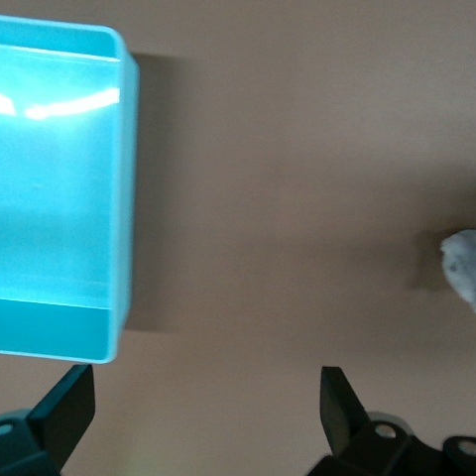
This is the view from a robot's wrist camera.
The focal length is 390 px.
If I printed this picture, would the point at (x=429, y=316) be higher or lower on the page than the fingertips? higher
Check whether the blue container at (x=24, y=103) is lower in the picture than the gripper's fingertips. no
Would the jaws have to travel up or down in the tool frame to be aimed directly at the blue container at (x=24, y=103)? up
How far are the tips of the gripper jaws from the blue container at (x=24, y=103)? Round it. ~0.40 metres
